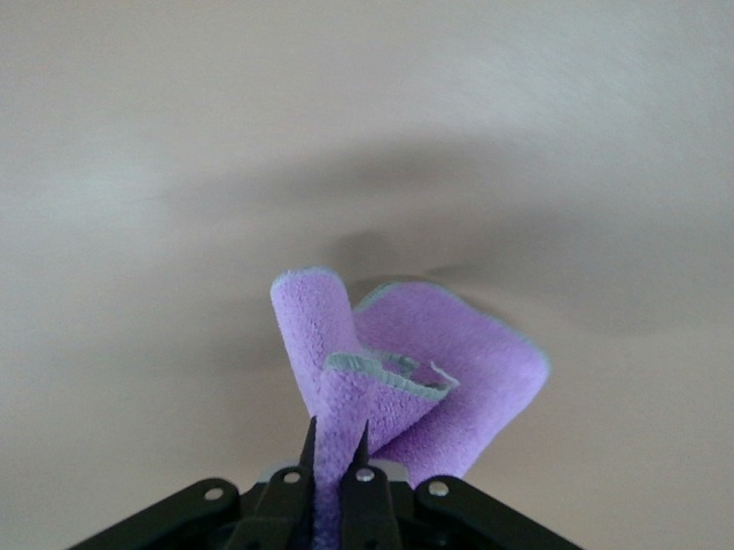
Query: Looking at this photo, what's the depth of point [709, 325]? Roughly is fine.
Result: It's about 0.30 m away.
Query: Looking at this photo, what's the depth of point [286, 335]? Roughly is fine.
Result: It's about 0.27 m away.
Query: Looking at this photo, what's the depth of point [360, 352]? Roughly is fine.
Result: It's about 0.27 m away.
Query: Looking at this photo, what's the depth of point [508, 267]? Roughly is fine.
Result: It's about 0.32 m away.
Query: Looking at this photo, what's the depth of point [555, 30]? Roughly is fine.
Result: It's about 0.27 m away.
Query: Looking at this photo, what's the depth of point [296, 285]? Roughly is fine.
Result: It's about 0.25 m away.
